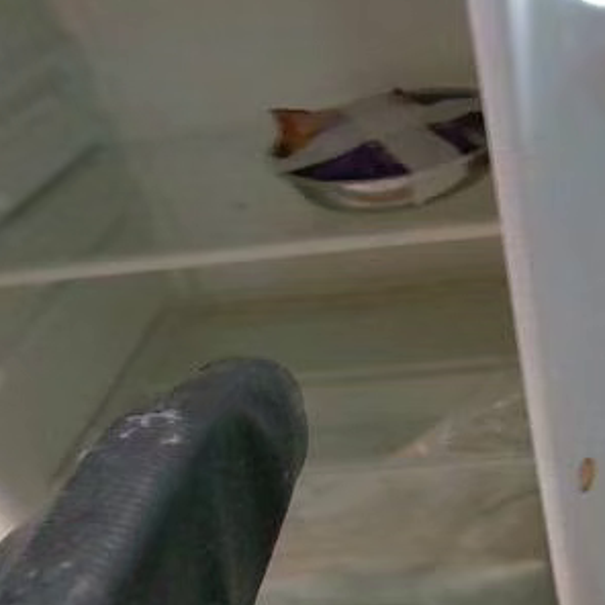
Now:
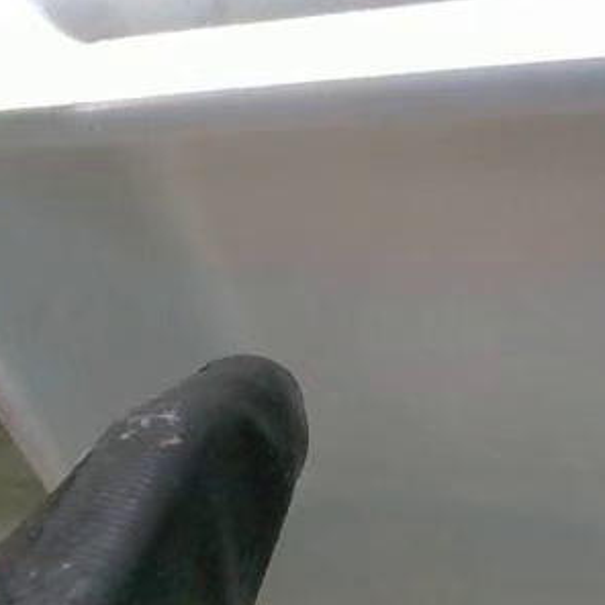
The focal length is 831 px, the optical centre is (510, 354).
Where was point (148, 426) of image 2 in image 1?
on the gripper
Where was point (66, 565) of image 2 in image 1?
on the gripper
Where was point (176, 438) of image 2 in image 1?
on the gripper
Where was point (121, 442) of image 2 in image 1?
on the gripper
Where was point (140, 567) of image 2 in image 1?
on the gripper
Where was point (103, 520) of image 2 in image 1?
on the gripper
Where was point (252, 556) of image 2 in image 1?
on the gripper
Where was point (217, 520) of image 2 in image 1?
on the gripper
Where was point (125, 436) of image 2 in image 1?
on the gripper
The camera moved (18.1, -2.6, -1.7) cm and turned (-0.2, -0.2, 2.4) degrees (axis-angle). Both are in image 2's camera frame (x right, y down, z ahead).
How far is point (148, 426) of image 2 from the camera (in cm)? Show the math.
Same point in image 1: it moves with the camera, so can't triangulate
Depth by eye ~ 7.4 cm
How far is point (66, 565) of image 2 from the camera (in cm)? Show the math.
Same point in image 1: it moves with the camera, so can't triangulate
Depth by eye ~ 5.9 cm
